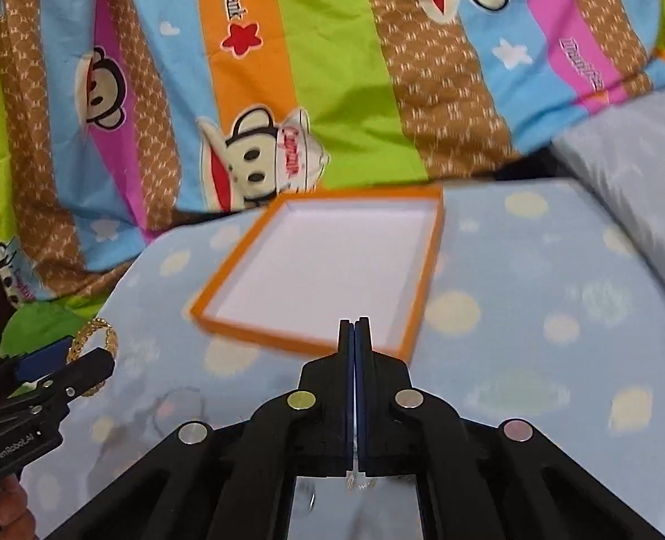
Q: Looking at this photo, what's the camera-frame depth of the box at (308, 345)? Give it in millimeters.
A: 263 mm.
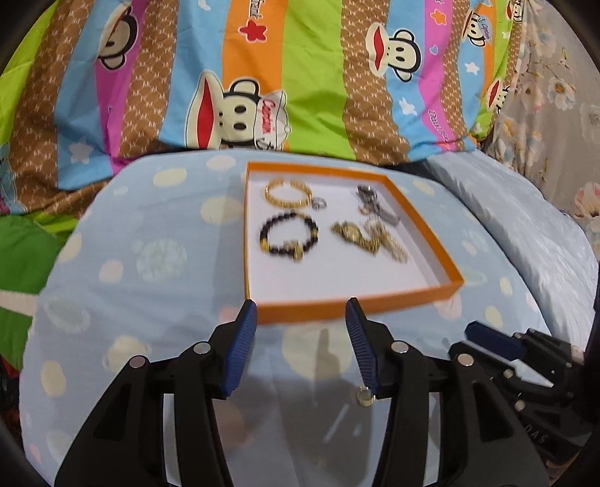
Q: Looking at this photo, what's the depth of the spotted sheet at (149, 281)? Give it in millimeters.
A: 167 mm.
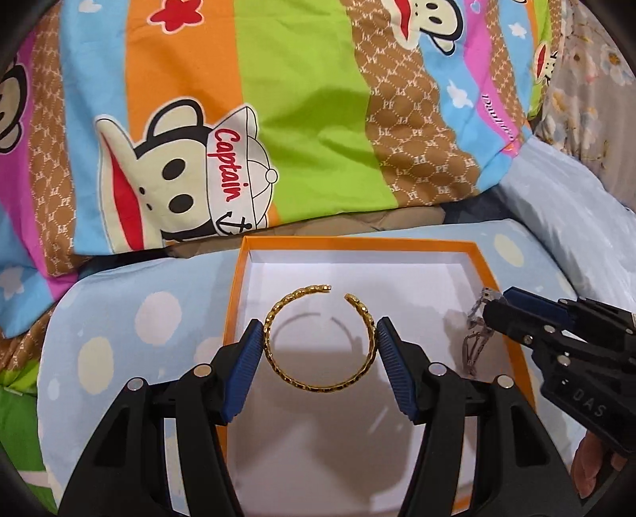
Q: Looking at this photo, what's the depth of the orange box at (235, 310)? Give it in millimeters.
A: 153 mm.
